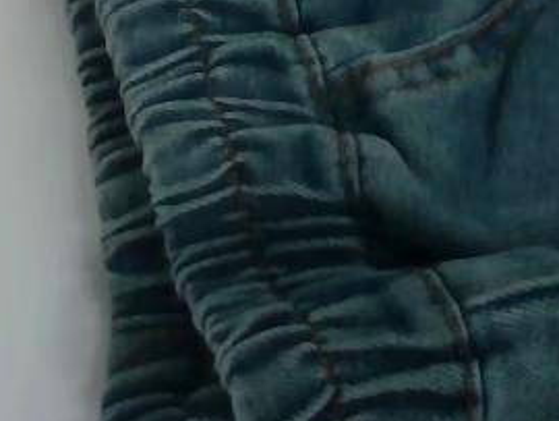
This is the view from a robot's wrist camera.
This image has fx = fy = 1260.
<question>what is distance of the spot at (266,23) to the camera
(A) 52.8 centimeters (B) 29.1 centimeters</question>
<answer>B</answer>
<question>Is the spot at (228,361) more in the foreground than the spot at (309,100)?
(A) Yes (B) No</question>
<answer>A</answer>
<question>What depth would a depth sensor at the camera report for the spot at (274,322)?
(A) 24.6 centimeters (B) 38.1 centimeters</question>
<answer>A</answer>
